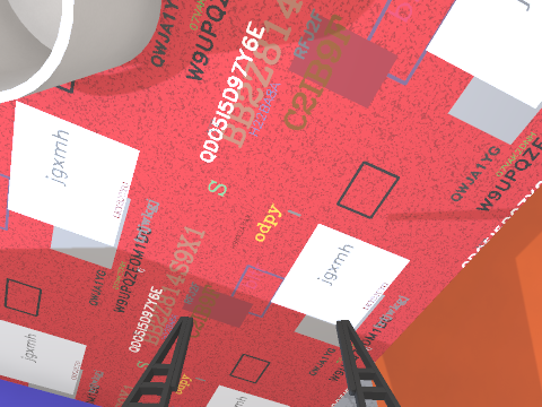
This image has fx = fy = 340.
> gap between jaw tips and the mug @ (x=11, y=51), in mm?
154
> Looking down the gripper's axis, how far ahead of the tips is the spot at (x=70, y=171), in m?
0.080
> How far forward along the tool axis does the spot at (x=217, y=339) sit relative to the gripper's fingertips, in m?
0.075
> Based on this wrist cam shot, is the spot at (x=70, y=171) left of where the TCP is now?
yes
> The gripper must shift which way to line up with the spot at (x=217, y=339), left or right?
left
